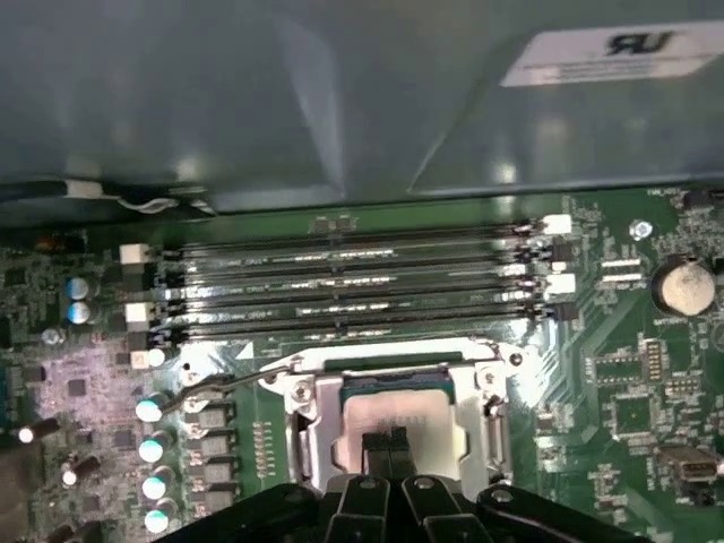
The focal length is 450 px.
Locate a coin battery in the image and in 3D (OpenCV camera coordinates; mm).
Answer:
(686, 287), at (123, 4, 167)

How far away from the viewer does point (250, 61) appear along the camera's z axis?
0.06 meters

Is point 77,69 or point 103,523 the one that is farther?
point 103,523

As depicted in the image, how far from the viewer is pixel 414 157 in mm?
115

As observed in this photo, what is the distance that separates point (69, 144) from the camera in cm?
9.4

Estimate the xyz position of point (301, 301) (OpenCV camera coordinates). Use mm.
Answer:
(-22, 10, 170)

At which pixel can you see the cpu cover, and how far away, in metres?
[315,420], 0.166 metres

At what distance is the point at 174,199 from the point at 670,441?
0.21m

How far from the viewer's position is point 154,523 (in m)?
0.16

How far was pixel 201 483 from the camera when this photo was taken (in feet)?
0.56

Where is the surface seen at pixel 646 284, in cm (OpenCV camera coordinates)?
(11.2, 0.3, 17.3)

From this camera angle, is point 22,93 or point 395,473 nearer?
point 22,93

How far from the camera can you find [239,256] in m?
0.17

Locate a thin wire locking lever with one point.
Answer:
[232, 384]

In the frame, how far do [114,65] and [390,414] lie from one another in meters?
0.14

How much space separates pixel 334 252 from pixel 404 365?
50 millimetres

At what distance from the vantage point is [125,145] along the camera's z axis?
0.10m

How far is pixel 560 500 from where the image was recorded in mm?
174

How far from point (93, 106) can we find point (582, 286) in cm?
16.7

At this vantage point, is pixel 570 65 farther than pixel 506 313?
No
